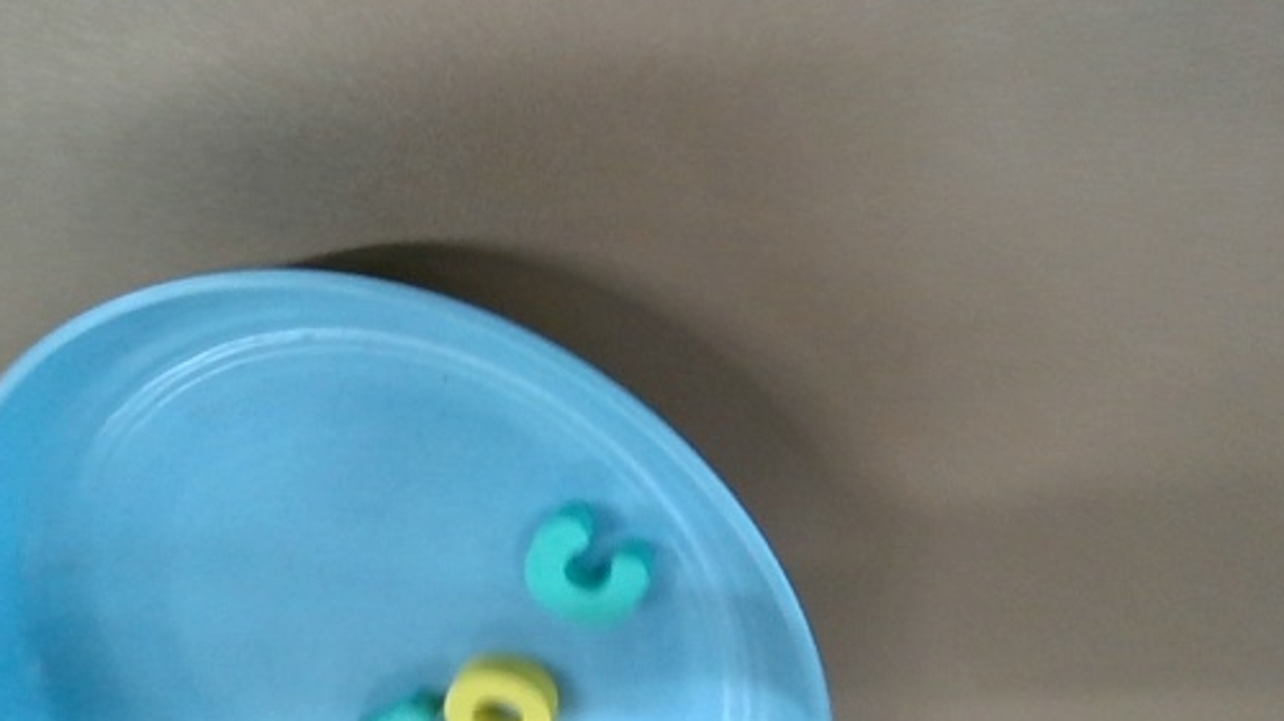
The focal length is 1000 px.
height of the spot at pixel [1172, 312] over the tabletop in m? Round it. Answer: approximately 0.00 m
